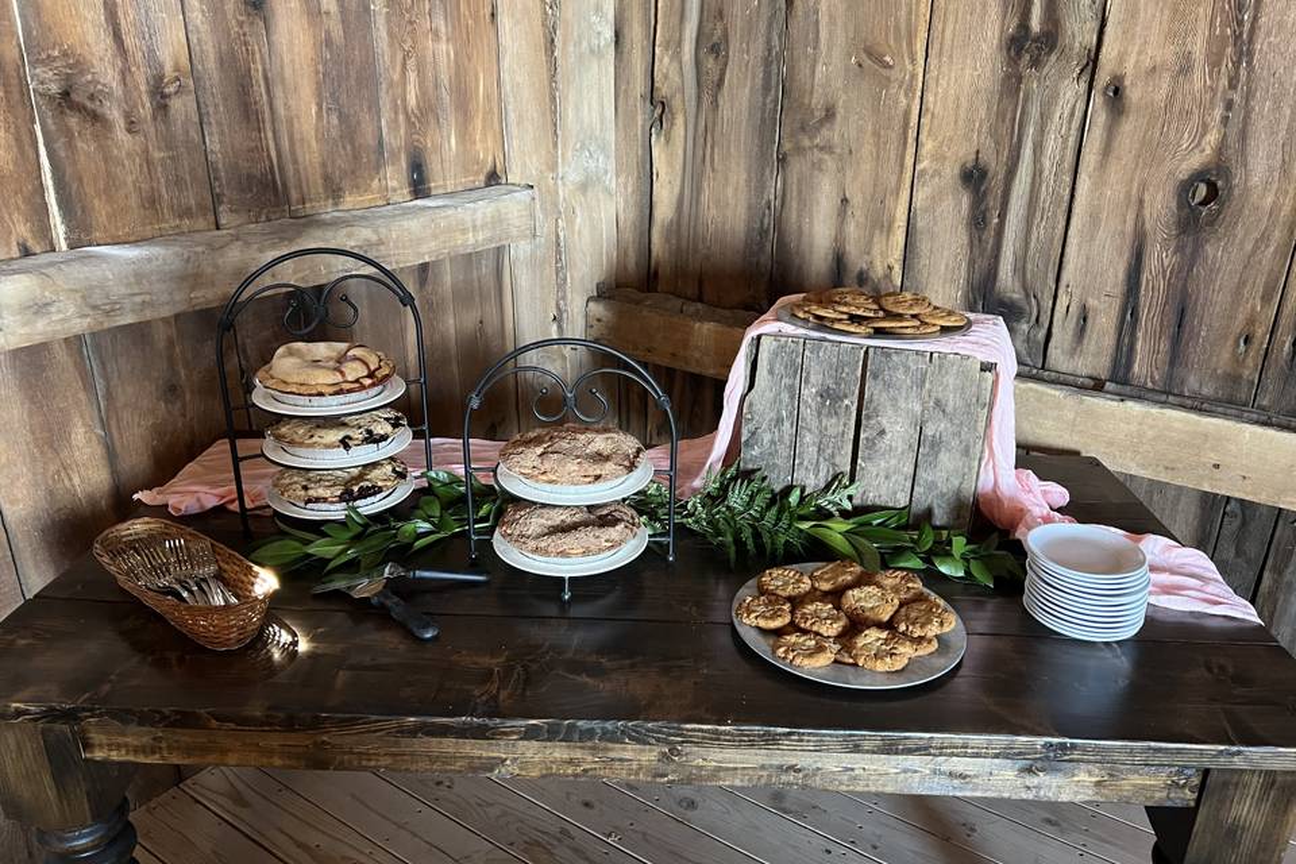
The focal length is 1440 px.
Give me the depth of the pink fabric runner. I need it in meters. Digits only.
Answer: 2.57
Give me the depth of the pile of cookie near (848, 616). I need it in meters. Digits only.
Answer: 2.18
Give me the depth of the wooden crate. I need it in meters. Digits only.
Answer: 2.44
